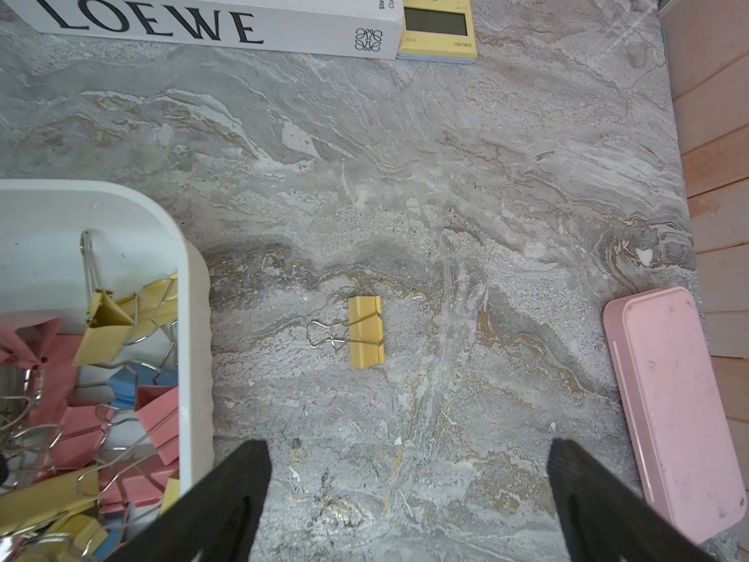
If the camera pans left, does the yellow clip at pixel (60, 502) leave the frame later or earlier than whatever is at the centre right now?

Later.

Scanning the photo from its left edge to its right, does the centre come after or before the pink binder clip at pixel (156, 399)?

After.

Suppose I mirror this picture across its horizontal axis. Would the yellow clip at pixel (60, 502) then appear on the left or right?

Left.

